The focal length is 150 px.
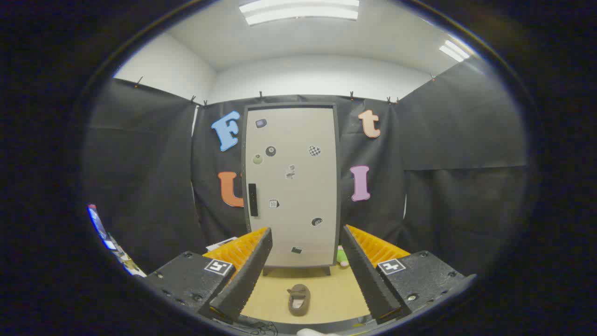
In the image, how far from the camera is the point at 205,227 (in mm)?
1057

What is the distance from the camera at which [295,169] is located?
0.56 m

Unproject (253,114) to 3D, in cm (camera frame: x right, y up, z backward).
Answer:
(-20.1, 27.9, -55.9)

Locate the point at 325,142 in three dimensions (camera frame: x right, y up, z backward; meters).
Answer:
(0.084, 0.138, -0.557)

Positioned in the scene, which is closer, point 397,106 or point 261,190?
point 261,190

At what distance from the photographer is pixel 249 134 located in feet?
1.85

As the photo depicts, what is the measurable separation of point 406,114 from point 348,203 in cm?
98.1

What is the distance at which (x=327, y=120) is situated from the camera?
55.6 centimetres

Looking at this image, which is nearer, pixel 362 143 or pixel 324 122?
pixel 324 122

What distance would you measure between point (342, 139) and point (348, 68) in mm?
914

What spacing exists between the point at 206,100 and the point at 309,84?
1.08m

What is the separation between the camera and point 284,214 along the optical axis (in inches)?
21.85

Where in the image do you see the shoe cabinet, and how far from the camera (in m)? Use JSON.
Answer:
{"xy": [292, 186], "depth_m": 0.561}

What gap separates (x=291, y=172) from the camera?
561 millimetres

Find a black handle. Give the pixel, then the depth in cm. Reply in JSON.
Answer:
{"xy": [253, 199], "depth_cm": 54.7}

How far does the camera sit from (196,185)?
1.06 metres

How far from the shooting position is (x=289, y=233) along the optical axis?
1.808 feet

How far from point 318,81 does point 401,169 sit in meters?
1.12
